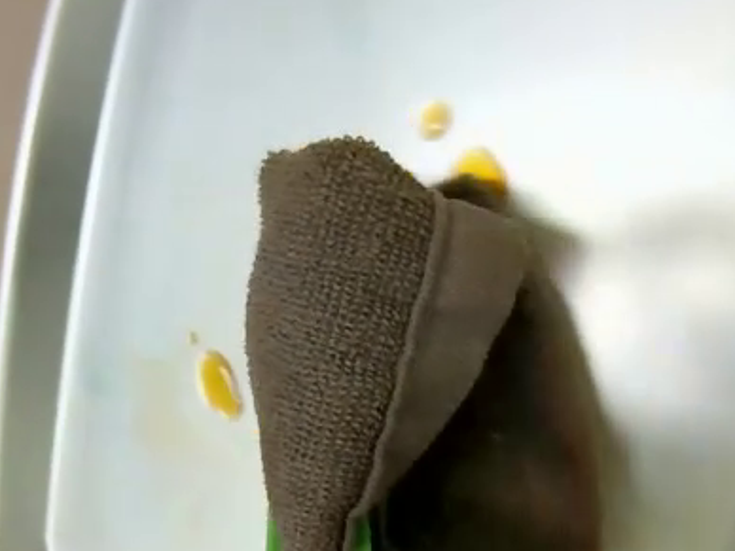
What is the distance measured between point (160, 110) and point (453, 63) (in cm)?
10.9

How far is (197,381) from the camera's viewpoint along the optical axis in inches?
9.34

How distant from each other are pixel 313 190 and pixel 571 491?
115 mm

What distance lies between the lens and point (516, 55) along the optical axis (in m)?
0.192

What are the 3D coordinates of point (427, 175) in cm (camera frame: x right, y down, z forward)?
(1.8, -3.0, 20.3)

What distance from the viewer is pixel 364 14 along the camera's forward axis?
0.209 meters

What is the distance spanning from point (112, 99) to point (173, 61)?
0.031m

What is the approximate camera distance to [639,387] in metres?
0.180

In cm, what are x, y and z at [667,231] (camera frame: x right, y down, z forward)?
(8.1, -1.3, 17.6)

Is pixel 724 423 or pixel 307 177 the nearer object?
pixel 307 177

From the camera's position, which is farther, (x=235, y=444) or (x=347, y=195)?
(x=235, y=444)

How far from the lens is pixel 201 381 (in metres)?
0.236

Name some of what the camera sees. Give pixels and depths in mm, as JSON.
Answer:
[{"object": "tray floor", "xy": [124, 82], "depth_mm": 247}, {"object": "cloth", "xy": [349, 330], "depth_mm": 111}]

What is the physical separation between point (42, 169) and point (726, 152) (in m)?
0.229

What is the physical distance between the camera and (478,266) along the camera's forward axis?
0.391 feet

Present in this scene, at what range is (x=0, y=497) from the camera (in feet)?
0.823

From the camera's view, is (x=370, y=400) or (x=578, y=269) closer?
(x=370, y=400)

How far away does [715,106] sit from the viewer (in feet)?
0.556
